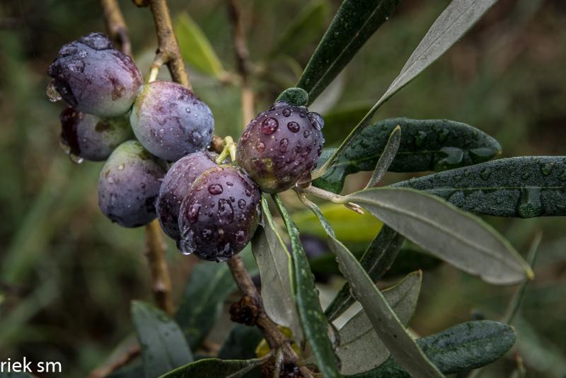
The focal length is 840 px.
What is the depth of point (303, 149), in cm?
18.9
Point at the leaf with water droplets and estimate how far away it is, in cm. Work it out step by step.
Position in the image: (411, 149)
Edge pixels: (319, 163), (496, 140)
Span in the image = √((496 − 319)² + (163 − 140)²) = 178 px
Actual span ≈ 4.5 cm
Depth = focal length × actual span ÷ span in the image = 840 × 4.5 ÷ 178 = 21.2 cm
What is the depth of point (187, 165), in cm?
19.2
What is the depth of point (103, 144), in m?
0.218
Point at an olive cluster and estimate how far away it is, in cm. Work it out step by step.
Position in the image: (174, 149)
Edge pixels: (51, 86), (284, 190)
Span in the image = √((284 − 51)² + (190 − 86)²) = 255 px
Actual span ≈ 6.2 cm
Depth = focal length × actual span ÷ span in the image = 840 × 6.2 ÷ 255 = 20.4 cm
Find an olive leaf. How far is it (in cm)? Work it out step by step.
Position in the image: (446, 233)
Edge pixels: (356, 192), (530, 277)
Span in the image = √((530 − 356)² + (277 − 192)²) = 194 px
Actual span ≈ 3.9 cm
Depth = focal length × actual span ÷ span in the image = 840 × 3.9 ÷ 194 = 16.9 cm
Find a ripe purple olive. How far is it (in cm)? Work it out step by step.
Position in the image: (95, 76)
Edge pixels: (59, 53), (134, 100)
Span in the image = √((134 − 59)² + (100 − 53)²) = 89 px
Actual span ≈ 2.2 cm
Depth = focal length × actual span ÷ span in the image = 840 × 2.2 ÷ 89 = 20.8 cm
